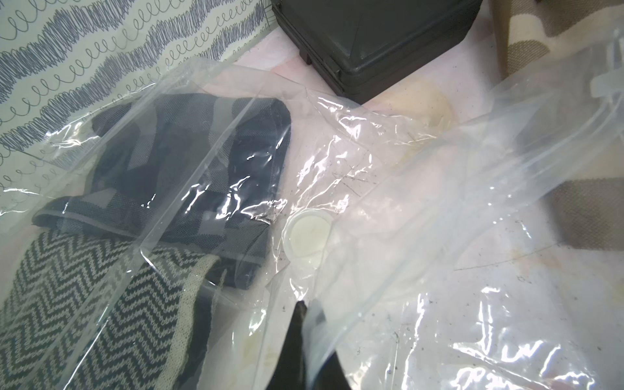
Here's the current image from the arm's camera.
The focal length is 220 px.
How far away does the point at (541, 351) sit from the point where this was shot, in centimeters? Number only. 17.6
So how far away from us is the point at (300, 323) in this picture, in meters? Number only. 0.079
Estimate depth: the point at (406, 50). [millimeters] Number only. 247
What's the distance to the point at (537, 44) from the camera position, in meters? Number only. 0.227
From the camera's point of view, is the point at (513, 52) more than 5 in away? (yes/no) Yes
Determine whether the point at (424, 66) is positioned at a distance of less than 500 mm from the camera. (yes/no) Yes
